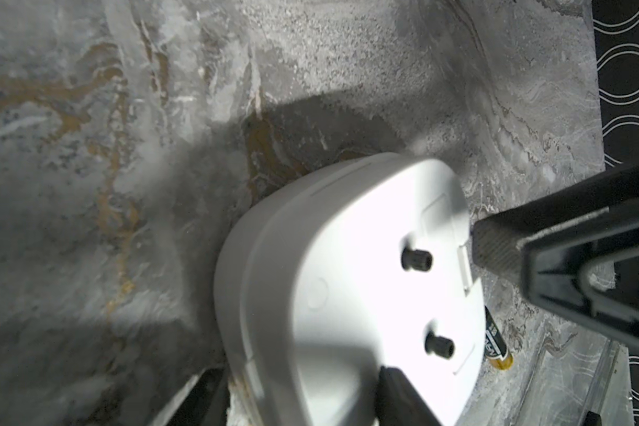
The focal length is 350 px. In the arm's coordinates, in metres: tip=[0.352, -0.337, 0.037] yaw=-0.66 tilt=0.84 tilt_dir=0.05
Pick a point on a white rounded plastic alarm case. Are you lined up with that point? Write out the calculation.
White rounded plastic alarm case: pixel (326, 312)
Where the gripper would land if lowered vertically: (303, 391)
Gap right in the picture ≈ -0.005 m (measured parallel to the ground, though from here the point appears right of the landing spot)
Gap up in the picture ≈ 0.025 m
Picture right, in the arm's axes = (cos(yaw), sin(yaw)) = (cos(-0.66), sin(-0.66)) = (0.790, -0.613)
Picture up, in the arm's axes = (-sin(yaw), cos(yaw)) = (0.613, 0.790)
Move = gap right · picture right + gap up · picture up = -0.005 · (0.790, -0.613) + 0.025 · (0.613, 0.790) = (0.011, 0.023) m
New position = tip + move = (0.352, -0.337) + (0.011, 0.023) = (0.363, -0.314) m
Distance to move = √(0.011² + 0.023²) = 0.025 m
Lined up (within 0.02 m)? 0.025 ≥ 0.02, so no
